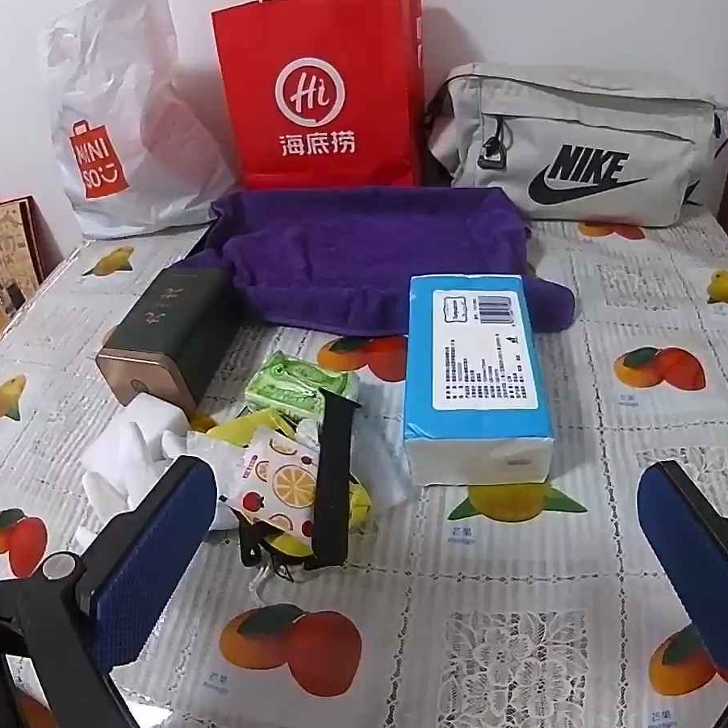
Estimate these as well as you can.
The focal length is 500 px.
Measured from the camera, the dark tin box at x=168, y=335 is 34 cm away.
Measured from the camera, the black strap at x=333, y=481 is 27 cm away.
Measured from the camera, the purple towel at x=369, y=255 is 52 cm away.
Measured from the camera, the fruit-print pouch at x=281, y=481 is 25 cm away.
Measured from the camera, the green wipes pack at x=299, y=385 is 34 cm away.
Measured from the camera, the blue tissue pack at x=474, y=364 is 32 cm away.
